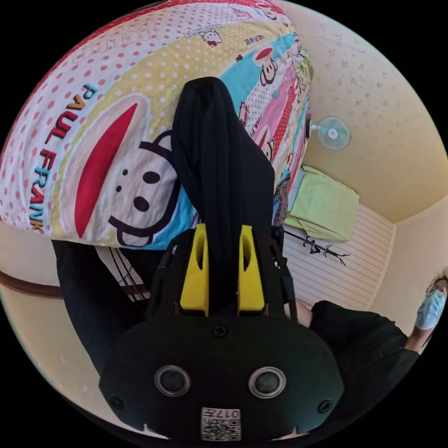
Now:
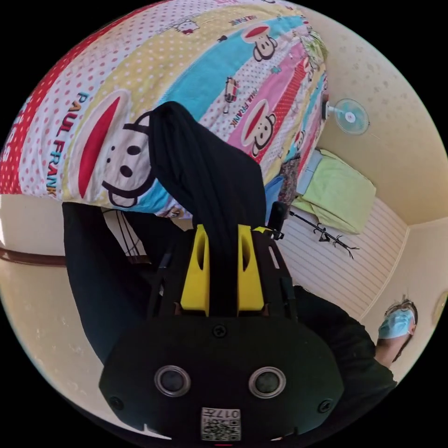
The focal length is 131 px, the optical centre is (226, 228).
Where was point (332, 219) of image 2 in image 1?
[320, 230]
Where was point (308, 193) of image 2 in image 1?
[295, 209]
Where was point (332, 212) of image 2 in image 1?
[319, 224]
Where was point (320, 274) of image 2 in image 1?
[315, 284]
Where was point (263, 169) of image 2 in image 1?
hidden
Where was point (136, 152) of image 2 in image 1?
[154, 180]
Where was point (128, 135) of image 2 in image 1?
[145, 157]
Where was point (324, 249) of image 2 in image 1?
[315, 261]
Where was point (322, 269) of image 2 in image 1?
[316, 279]
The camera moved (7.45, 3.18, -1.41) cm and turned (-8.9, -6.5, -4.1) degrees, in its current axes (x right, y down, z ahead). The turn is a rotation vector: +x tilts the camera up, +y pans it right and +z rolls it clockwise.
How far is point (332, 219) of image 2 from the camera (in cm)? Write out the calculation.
In image 1: (320, 230)
Lens distortion: too large to triangulate
Depth by eye ≈ 149.5 cm
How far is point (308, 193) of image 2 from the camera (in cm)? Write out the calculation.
In image 1: (295, 209)
Lens distortion: too large to triangulate
Depth by eye ≈ 157.0 cm
